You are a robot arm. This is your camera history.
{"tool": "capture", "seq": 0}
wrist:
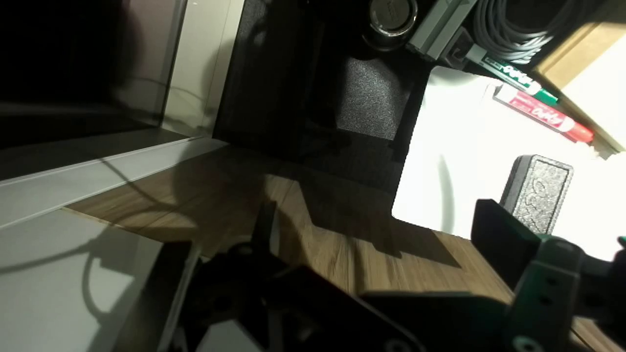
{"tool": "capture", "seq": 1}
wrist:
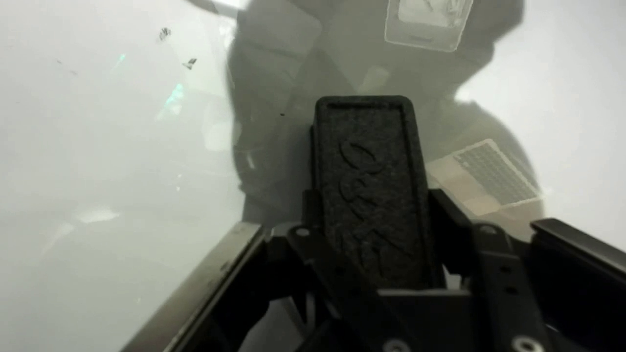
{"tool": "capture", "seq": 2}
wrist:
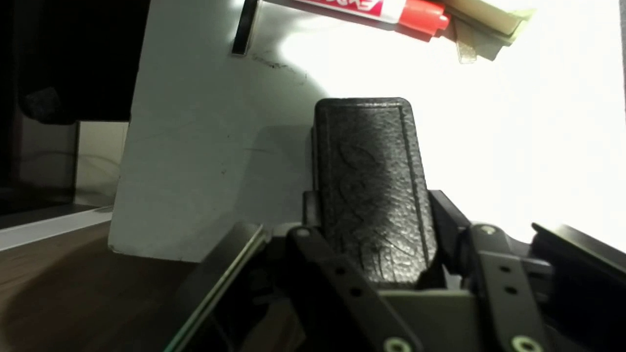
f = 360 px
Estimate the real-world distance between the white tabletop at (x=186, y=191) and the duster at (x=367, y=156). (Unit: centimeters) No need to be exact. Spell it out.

twelve centimetres

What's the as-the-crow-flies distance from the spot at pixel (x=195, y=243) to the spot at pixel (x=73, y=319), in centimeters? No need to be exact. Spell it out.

thirty-five centimetres

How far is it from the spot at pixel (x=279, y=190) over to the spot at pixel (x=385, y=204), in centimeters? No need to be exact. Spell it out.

eight centimetres

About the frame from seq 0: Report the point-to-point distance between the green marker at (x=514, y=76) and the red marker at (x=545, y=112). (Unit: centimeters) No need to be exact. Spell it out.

six centimetres

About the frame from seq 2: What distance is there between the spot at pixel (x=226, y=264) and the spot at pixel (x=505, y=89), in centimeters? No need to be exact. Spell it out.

nineteen centimetres

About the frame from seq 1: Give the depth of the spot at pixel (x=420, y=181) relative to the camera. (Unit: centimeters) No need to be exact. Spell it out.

sixteen centimetres

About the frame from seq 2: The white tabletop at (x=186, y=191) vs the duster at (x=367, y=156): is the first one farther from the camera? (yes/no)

yes

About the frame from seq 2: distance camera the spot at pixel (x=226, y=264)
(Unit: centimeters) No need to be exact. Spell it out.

ten centimetres

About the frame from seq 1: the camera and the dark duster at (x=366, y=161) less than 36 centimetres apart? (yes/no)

yes

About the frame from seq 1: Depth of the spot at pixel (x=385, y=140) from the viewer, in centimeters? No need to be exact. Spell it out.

seventeen centimetres

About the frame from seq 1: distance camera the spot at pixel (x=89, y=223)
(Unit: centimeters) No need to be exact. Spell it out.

sixteen centimetres

